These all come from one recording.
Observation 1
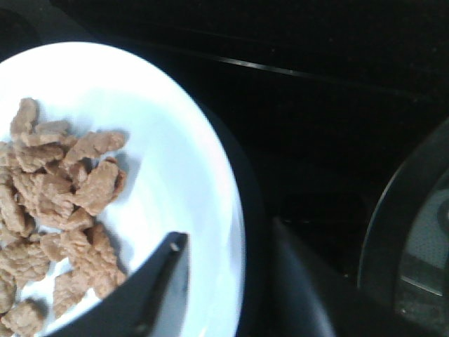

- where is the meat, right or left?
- left
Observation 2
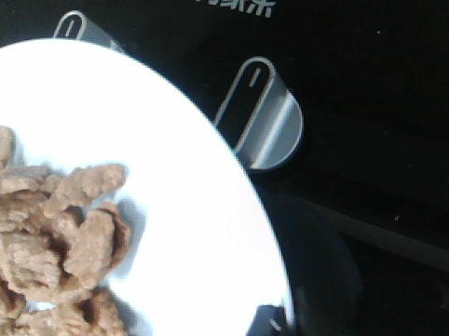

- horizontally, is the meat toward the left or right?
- left
